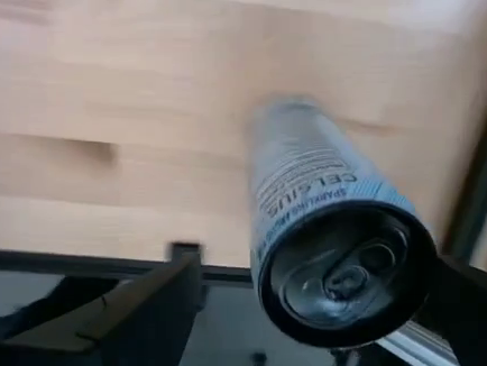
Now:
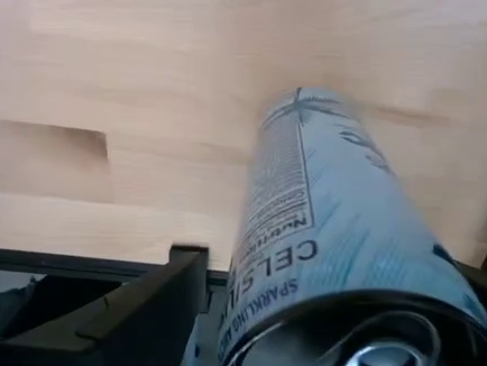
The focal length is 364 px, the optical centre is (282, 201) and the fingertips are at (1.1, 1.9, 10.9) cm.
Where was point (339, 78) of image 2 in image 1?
[313, 96]
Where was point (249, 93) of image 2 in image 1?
[240, 110]
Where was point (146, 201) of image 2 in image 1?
[150, 203]
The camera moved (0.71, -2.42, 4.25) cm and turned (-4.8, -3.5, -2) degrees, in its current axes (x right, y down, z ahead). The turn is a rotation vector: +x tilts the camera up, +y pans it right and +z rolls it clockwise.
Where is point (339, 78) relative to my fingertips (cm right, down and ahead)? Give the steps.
Match in image 1: (313, 96)
Lens distortion: small
With the camera's turn undone = (313, 96) rotated by (4.8, 3.5, 2) degrees = (341, 63)
Shift in y = 63 - 78 = -15 px
Pixels from centre = 63 - 201 = -138 px
Depth = (focal length * move down - pixels from centre * move ahead) / shift = (364 * (-2.42) - (-138) * 4.25) / (-15) = (-880.88 - (-586.5)) / (-15) = -294.38 / (-15) = 19.6 cm
Right of the camera = (x - centre x) * depth / focal length = (339 - 282) * 19.6 / 364 = 3.1 cm
Down from the camera = (y - centre y) * depth / focal length = (78 - 201) * 19.6 / 364 = -6.6 cm
Offset = (right, down, depth) - fingertips = (3.1, -6.6, 19.6) - (1.1, 1.9, 10.9) = (2.0, -8.5, 8.7) cm
If I closed now, would that point be between the fingertips? no
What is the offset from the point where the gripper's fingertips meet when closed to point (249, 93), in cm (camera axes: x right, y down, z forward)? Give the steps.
Match in image 1: (240, 110)
Lens distortion: small
With the camera's turn undone = (240, 110) rotated by (4.8, 3.5, 2) degrees = (265, 76)
Shift in y = 76 - 93 = -17 px
Pixels from centre = 76 - 201 = -125 px
Depth = (focal length * move down - pixels from centre * move ahead) / shift = (364 * (-2.42) - (-125) * 4.25) / (-17) = (-880.88 - (-531.25)) / (-17) = -349.63 / (-17) = 20.6 cm
Right of the camera = (x - centre x) * depth / focal length = (249 - 282) * 20.6 / 364 = -1.9 cm
Down from the camera = (y - centre y) * depth / focal length = (93 - 201) * 20.6 / 364 = -6.1 cm
Offset = (right, down, depth) - fingertips = (-1.9, -6.1, 20.6) - (1.1, 1.9, 10.9) = (-3.0, -8.0, 9.7) cm
If I closed now, would that point be between the fingertips? no
